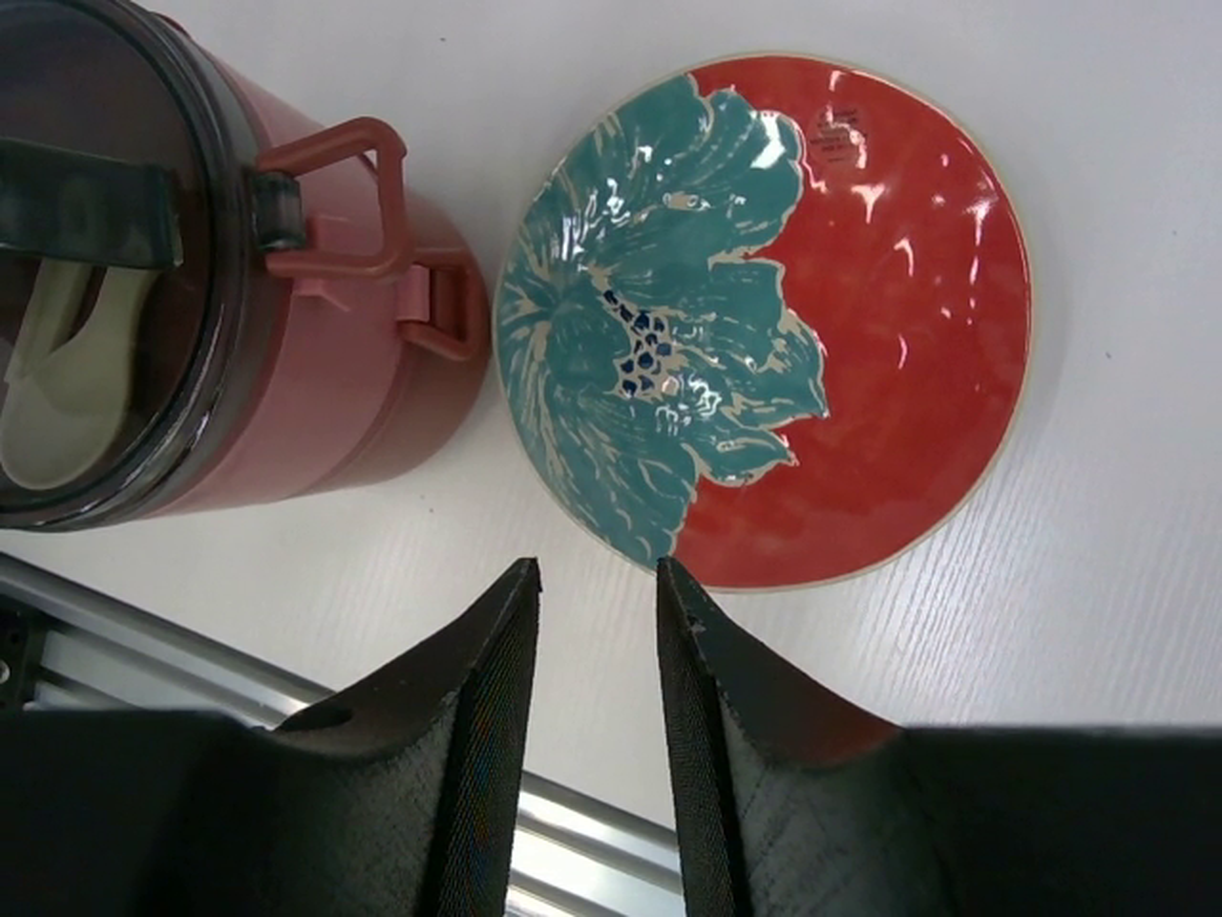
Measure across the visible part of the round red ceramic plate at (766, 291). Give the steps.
Physical size ≈ 21.0 cm
Edge pixels: (517, 239), (1015, 405)
Size in pixels = √((1015 − 517)² + (405 − 239)²) = 525 px
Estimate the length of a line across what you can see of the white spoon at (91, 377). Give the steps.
Physical size ≈ 5.3 cm
Edge pixels: (8, 477), (139, 322)
Size in pixels = √((139 − 8)² + (477 − 322)²) = 203 px
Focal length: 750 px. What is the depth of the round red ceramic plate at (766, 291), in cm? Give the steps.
Distance = focal length × physical size ÷ size in pixels = 750 × 21.0 ÷ 525 = 30.0 cm
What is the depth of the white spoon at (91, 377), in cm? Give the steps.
Distance = focal length × physical size ÷ size in pixels = 750 × 5.3 ÷ 203 = 19.6 cm
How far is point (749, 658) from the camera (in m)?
0.09
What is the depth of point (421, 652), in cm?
9.4
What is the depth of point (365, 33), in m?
0.36
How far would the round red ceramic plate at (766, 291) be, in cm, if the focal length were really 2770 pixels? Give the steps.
Distance = focal length × physical size ÷ size in pixels = 2770 × 21.0 ÷ 525 = 110.8 cm
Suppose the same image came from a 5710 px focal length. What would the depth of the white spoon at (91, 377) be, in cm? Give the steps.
Distance = focal length × physical size ÷ size in pixels = 5710 × 5.3 ÷ 203 = 149.1 cm
